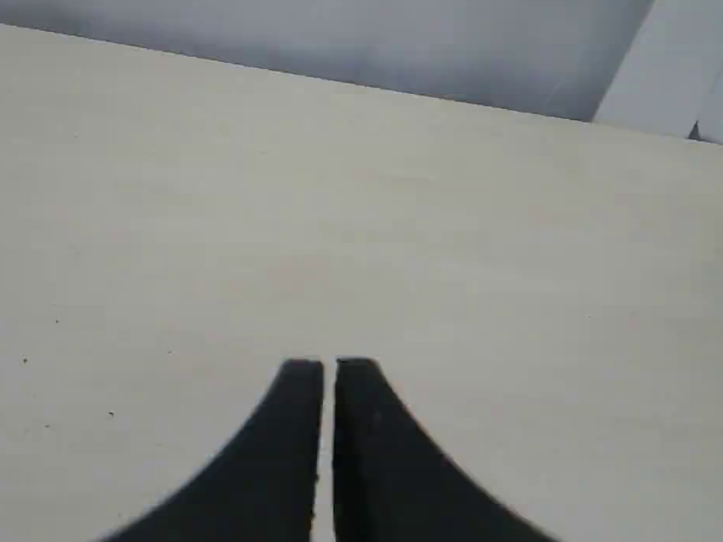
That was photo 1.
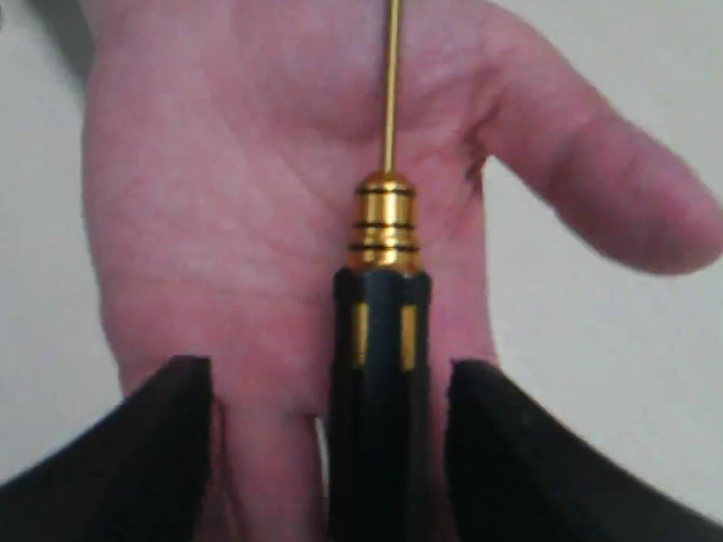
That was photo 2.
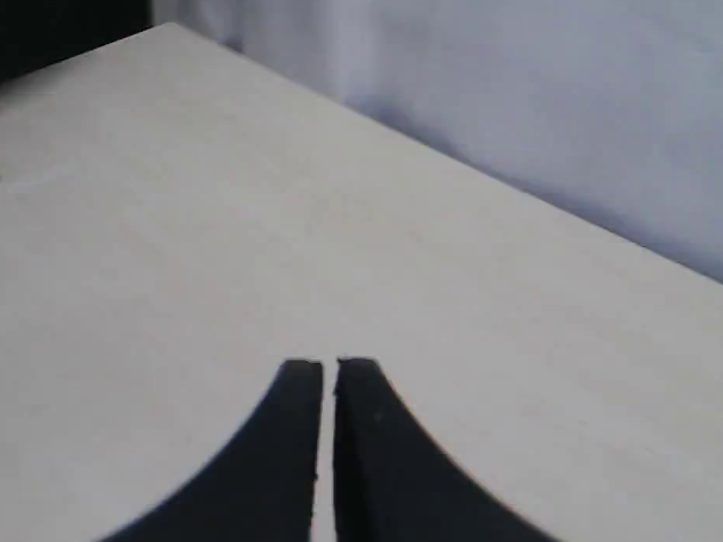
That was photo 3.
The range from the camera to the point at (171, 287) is 598 mm.
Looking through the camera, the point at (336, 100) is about 873 mm away.
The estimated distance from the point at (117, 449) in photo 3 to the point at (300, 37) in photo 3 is 564 mm.
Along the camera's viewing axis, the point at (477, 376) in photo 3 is 562 mm out.
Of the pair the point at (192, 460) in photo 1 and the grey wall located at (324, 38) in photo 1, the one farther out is the grey wall located at (324, 38) in photo 1.
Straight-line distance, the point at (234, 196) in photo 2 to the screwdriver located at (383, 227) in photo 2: 29 mm.
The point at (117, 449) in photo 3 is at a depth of 477 mm.
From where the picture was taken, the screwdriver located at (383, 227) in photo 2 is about 117 mm away.
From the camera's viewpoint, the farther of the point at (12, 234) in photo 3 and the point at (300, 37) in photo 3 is the point at (300, 37) in photo 3.
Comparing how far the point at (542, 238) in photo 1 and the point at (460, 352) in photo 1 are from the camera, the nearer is the point at (460, 352) in photo 1.
